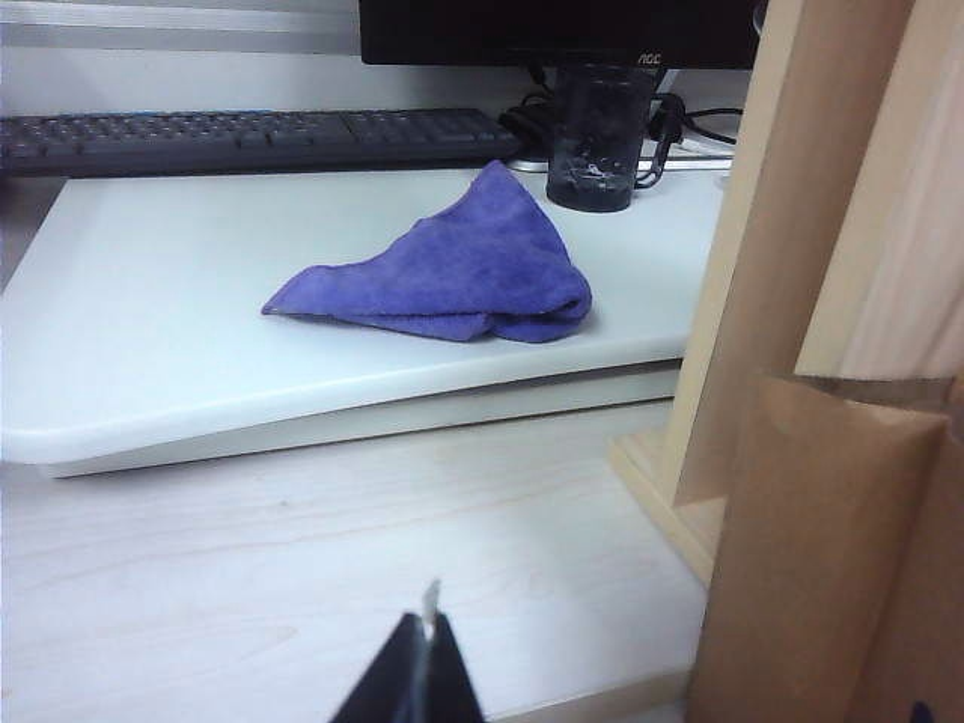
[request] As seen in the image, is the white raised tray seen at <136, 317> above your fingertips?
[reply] yes
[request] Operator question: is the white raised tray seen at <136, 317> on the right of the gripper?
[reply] no
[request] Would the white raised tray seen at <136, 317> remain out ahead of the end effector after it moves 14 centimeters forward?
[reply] yes
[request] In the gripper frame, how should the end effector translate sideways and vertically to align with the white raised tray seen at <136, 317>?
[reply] 18.0 centimeters to the left, 7.3 centimeters down
